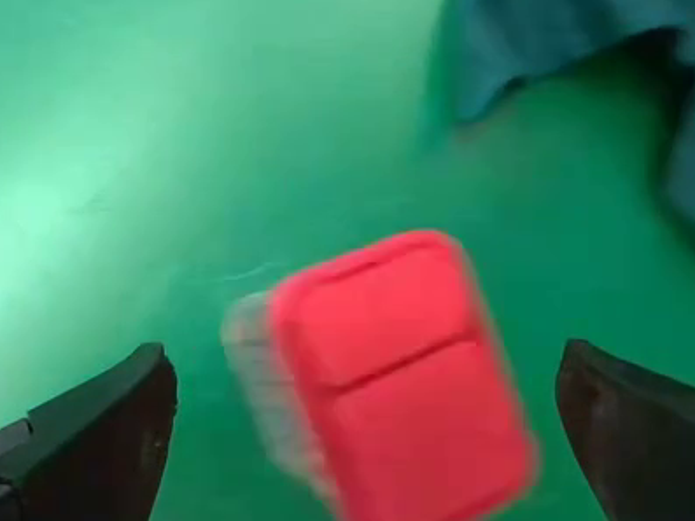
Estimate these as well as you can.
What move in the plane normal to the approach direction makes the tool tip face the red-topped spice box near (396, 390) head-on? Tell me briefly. Translate 0.3 in to the right and 0.4 in down.
